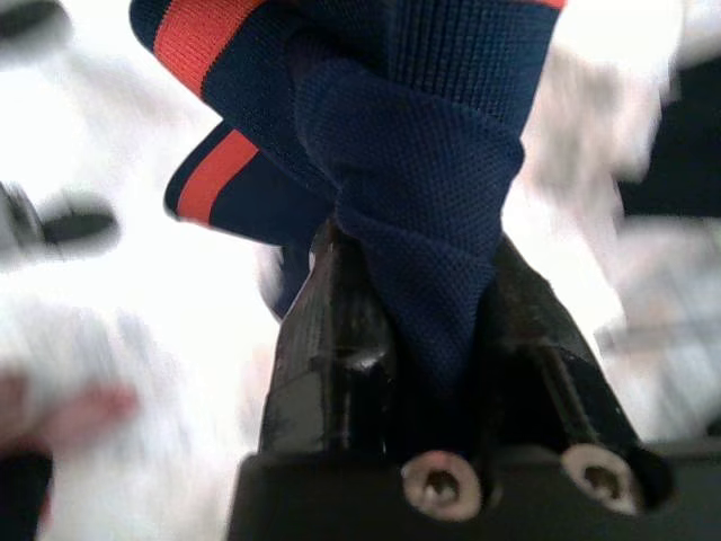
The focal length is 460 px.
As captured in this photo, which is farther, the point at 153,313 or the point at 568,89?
the point at 568,89

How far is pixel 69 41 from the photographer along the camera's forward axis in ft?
2.173

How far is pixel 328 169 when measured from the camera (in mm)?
66

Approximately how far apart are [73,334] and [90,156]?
27.7 cm

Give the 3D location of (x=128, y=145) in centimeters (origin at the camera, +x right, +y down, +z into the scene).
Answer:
(-36.0, -18.4, 70.1)

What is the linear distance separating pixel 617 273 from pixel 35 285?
114.8 cm

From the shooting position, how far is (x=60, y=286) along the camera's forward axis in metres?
0.690

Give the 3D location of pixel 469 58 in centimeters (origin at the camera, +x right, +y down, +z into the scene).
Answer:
(1.3, -2.5, 5.6)

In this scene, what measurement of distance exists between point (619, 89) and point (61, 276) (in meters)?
1.145

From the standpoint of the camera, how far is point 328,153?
0.210 feet

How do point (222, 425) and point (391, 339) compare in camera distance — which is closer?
point (391, 339)

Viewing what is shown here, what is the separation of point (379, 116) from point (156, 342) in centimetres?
78.1

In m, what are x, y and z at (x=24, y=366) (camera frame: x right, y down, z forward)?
(-0.514, 0.156, 0.688)

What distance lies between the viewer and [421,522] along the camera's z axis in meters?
0.052

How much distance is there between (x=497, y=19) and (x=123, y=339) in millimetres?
798

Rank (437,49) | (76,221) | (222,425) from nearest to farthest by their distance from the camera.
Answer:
1. (437,49)
2. (76,221)
3. (222,425)

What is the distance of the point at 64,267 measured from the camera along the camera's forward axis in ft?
2.260

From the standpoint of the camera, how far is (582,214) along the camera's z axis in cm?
99.8

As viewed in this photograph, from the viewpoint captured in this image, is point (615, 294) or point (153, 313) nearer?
point (153, 313)

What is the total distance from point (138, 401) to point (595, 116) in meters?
1.063

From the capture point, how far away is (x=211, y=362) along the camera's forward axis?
778 millimetres

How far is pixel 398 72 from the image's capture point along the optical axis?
59 millimetres

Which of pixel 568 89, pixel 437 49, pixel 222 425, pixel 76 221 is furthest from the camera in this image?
pixel 568 89
